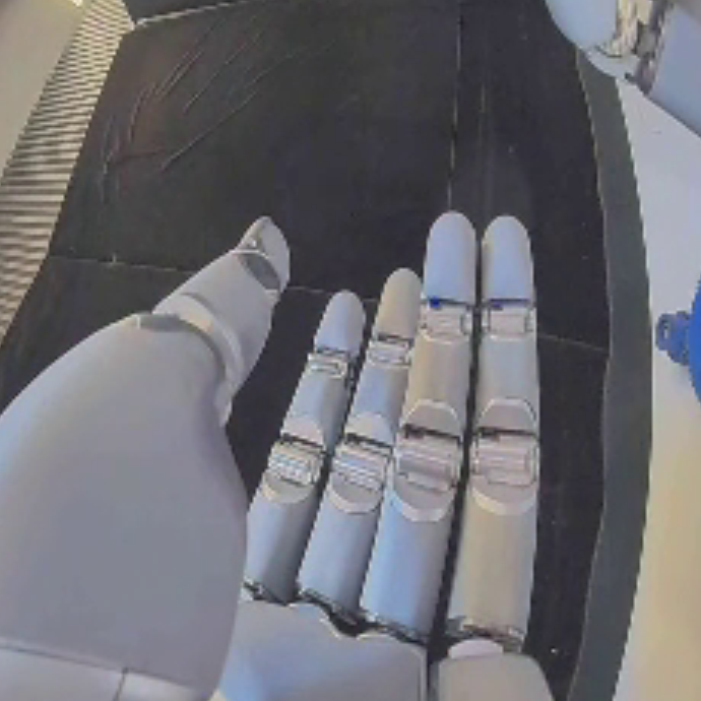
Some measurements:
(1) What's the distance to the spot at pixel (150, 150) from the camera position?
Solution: 94.9 cm
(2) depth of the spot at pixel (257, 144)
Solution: 90.6 cm
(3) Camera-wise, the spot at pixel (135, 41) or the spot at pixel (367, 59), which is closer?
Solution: the spot at pixel (367, 59)
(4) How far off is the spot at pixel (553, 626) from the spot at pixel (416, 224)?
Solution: 61.2 cm
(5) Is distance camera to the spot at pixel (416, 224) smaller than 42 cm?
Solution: no
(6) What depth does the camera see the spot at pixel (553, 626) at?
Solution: 60.4 cm
